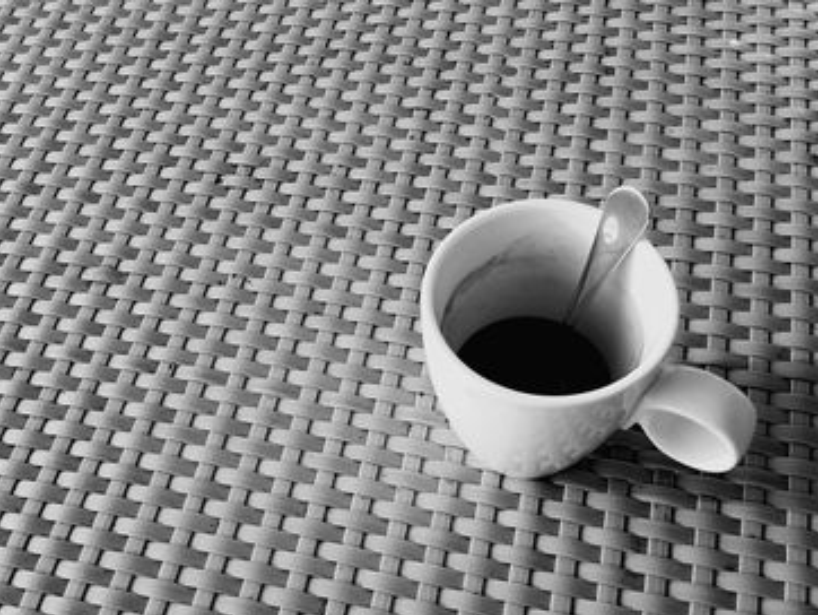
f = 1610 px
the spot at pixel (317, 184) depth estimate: 51.3 centimeters.
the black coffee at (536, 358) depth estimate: 44.2 centimeters.
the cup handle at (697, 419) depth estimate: 41.0 centimeters.
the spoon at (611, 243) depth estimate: 42.4 centimeters.
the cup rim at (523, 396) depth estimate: 39.8 centimeters.
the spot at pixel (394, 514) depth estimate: 44.9 centimeters.
